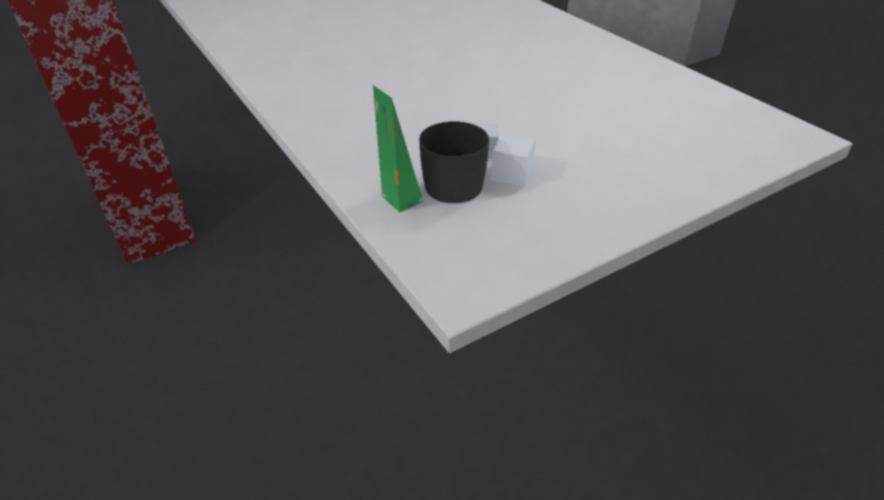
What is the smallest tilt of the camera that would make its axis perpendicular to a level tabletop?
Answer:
49°
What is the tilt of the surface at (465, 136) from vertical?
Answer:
2°
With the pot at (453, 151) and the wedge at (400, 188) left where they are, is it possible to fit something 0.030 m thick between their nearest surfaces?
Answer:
no
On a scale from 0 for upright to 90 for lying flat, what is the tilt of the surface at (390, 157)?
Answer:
0°
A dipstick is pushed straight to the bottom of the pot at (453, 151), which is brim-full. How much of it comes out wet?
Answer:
0.081 m
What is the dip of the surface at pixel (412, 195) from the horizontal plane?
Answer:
90°
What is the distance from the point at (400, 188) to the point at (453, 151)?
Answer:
0.134 m
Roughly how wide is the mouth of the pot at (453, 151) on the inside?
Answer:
0.098 m
